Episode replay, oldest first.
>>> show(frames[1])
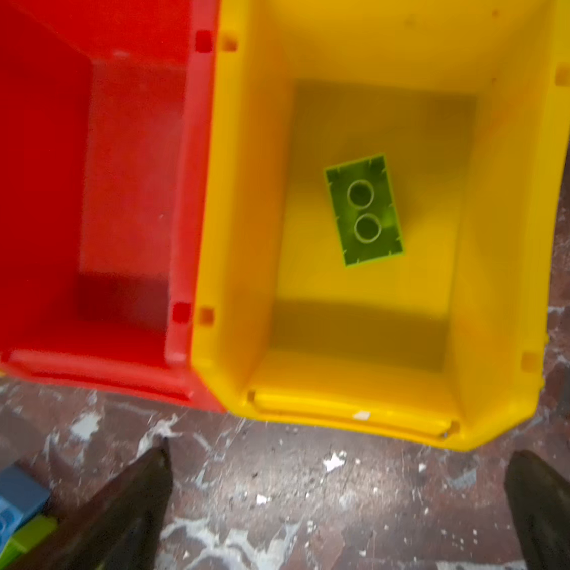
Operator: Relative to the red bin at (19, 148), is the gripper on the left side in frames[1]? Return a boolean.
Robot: False
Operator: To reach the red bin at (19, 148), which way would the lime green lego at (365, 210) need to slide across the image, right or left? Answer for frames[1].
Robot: left
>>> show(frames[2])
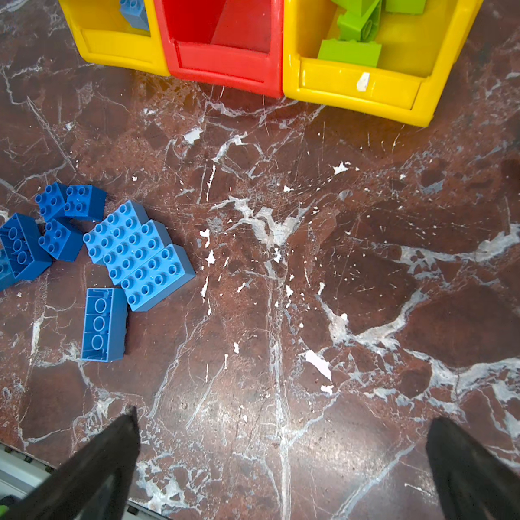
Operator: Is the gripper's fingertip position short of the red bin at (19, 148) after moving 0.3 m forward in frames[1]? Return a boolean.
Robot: False
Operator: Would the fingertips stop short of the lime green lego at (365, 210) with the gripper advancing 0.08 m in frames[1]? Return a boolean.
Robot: True
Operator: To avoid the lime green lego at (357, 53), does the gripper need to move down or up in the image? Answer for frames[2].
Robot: down
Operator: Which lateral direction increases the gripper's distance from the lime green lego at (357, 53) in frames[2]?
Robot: left
